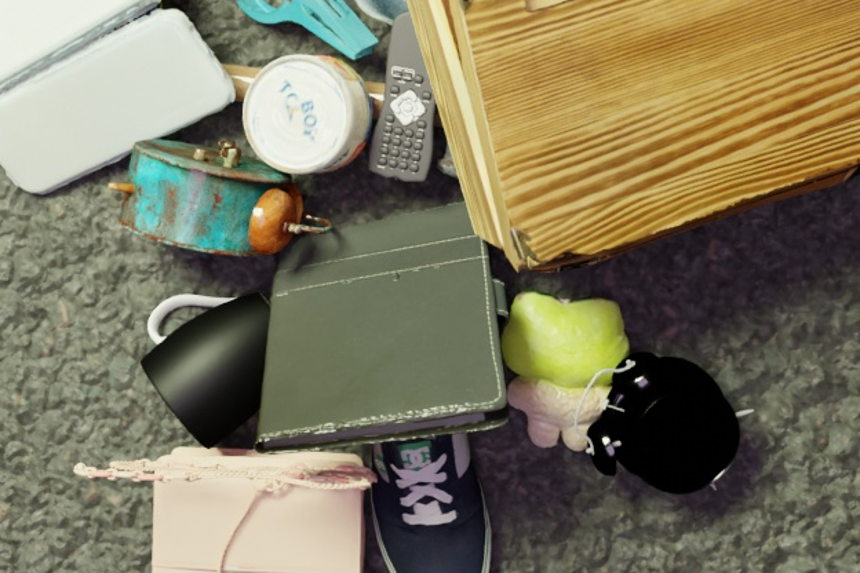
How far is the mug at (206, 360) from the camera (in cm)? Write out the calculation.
Opposite edges: (207, 297), (207, 447)
True size: about 11.2 cm
Apparent size = 447 - 297 = 150 px
Focal length: about 1260 px
Depth = focal length * true size / apparent size = 1260 * 11.2 / 150 = 94.1 cm
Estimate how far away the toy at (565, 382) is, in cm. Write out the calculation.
Opposite edges: (575, 300), (575, 451)
True size: about 10.9 cm
Apparent size = 451 - 300 = 151 px
Depth = focal length * true size / apparent size = 1260 * 10.9 / 151 = 91.0 cm
